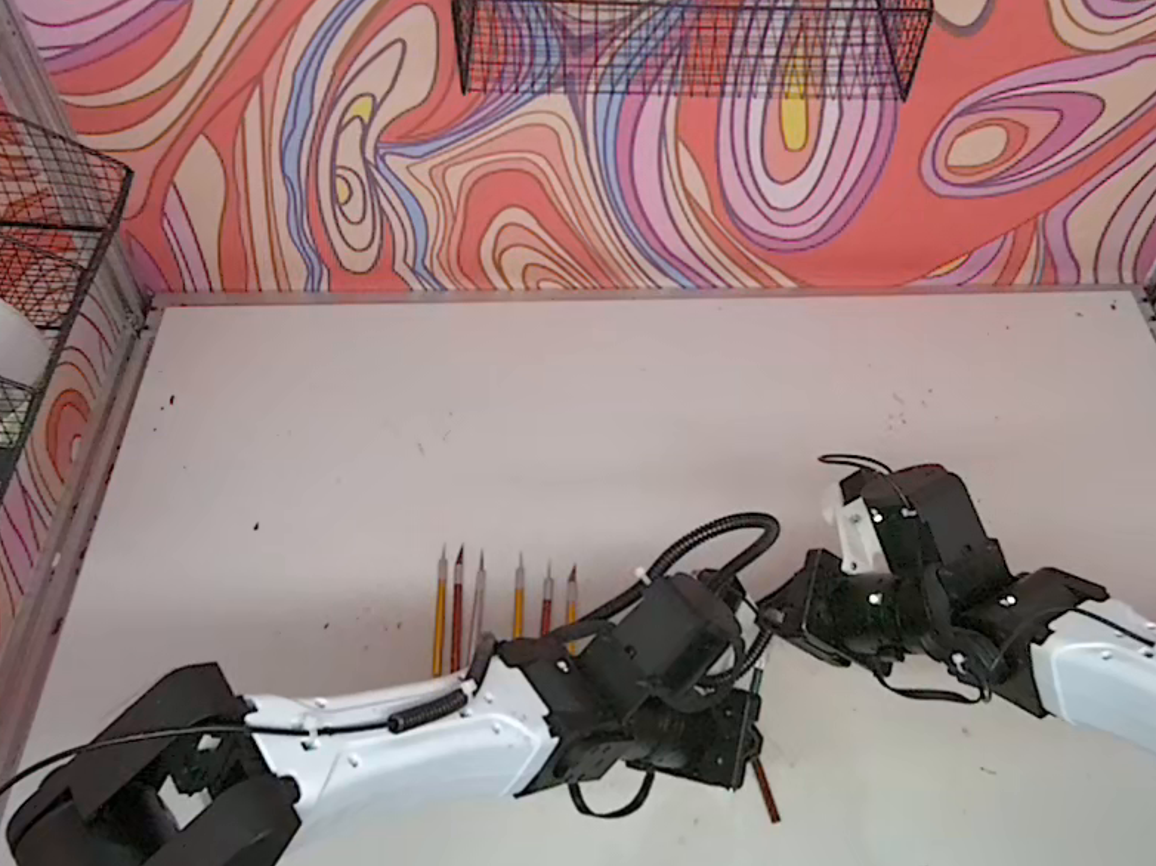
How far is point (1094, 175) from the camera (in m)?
1.161
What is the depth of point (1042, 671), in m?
0.611
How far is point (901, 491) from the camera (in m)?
0.695
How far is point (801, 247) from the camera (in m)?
1.229
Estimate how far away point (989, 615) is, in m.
0.646
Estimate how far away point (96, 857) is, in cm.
45.9
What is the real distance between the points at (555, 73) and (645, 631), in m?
0.613
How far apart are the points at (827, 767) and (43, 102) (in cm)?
94.2
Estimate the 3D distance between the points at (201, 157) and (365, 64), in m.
0.210
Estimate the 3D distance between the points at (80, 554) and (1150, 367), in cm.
111.5
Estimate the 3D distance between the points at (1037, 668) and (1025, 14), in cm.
67.2
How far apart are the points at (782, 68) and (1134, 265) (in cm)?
51.1
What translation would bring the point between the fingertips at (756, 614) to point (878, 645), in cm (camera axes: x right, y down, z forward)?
6.8, -0.2, -11.9
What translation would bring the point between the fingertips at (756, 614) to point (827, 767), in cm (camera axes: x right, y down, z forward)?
6.2, 13.2, 2.5
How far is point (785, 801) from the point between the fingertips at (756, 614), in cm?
15.9
